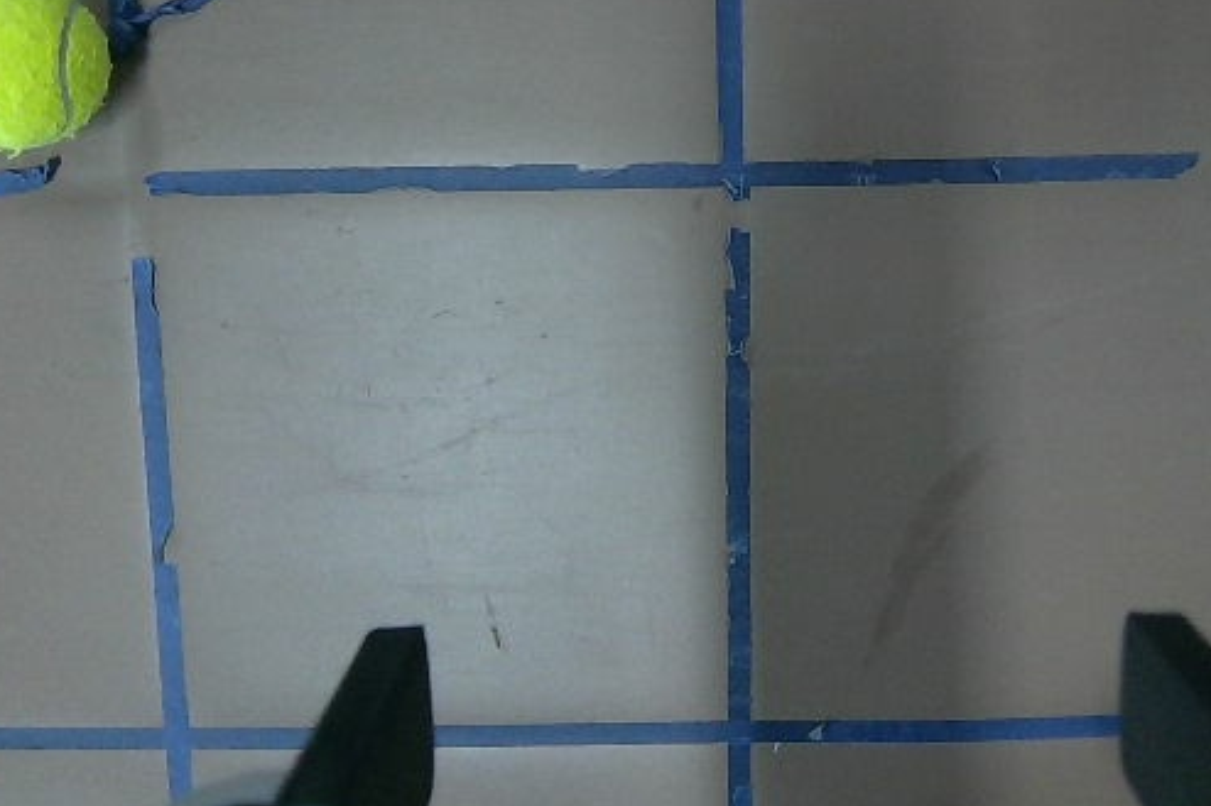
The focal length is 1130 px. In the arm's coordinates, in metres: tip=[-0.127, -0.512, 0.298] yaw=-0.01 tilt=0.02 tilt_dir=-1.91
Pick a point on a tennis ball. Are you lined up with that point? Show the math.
Tennis ball: at (3, 62)
Spot straight below the gripper: (713, 294)
Gap right in the image ~ -0.248 m
Gap up in the image ~ 0.094 m
Image right, in the arm's axes = (cos(yaw), sin(yaw)) = (cos(-0.01), sin(-0.01)) = (1.000, -0.010)
Image up, in the arm's axes = (-sin(yaw), cos(yaw)) = (0.010, 1.000)
Move = gap right * image right + gap up * image up = -0.248 * (1.000, -0.010) + 0.094 * (0.010, 1.000) = (-0.247, 0.096) m
New position = tip + move = (-0.127, -0.512) + (-0.247, 0.096) = (-0.374, -0.416) m
Distance to move = sqrt((-0.247)**2 + 0.096**2) = 0.265 m
Lined up (within 0.02 m)? 0.265 >= 0.02, so no
